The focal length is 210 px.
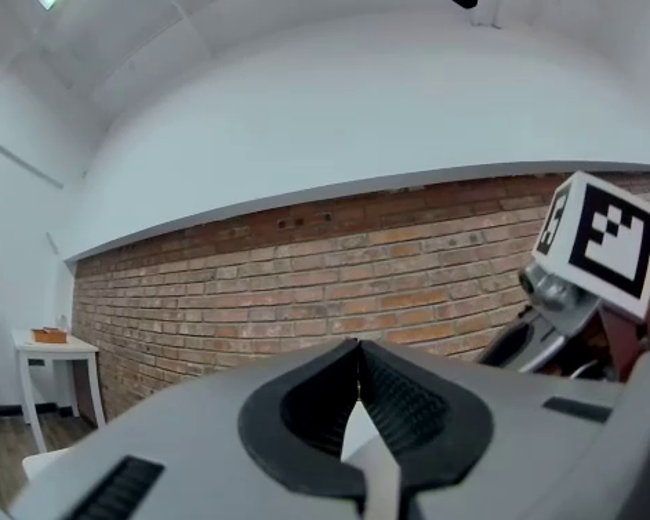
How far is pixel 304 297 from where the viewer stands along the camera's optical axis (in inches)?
30.17

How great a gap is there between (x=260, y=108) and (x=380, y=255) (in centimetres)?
93.4

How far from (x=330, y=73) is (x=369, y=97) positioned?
1.042ft

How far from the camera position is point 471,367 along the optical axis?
6.6 centimetres

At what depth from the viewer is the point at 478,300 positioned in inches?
23.77

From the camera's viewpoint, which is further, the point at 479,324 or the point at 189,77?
the point at 189,77

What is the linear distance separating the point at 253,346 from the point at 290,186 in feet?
2.038

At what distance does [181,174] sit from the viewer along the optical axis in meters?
0.918

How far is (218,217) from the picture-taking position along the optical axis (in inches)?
34.02

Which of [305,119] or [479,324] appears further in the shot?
[305,119]

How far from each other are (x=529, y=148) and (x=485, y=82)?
1.479 ft

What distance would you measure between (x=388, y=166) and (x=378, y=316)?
1.708ft

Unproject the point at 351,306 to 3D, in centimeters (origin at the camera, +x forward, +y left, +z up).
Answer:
(71.5, -8.9, -16.4)

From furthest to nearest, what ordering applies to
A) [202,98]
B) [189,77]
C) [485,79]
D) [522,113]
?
[189,77] > [202,98] > [485,79] > [522,113]

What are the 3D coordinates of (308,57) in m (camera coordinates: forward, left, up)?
(0.926, 0.145, 1.209)

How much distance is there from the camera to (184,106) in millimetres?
1125

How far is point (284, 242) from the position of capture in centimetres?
83.4

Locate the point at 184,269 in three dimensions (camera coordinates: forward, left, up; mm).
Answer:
(960, 697, -59)

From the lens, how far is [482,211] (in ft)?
2.144

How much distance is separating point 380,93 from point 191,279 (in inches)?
48.21

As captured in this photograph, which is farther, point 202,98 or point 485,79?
point 202,98

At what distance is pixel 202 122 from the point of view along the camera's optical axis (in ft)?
3.266

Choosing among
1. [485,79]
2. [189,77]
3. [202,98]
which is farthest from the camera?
[189,77]
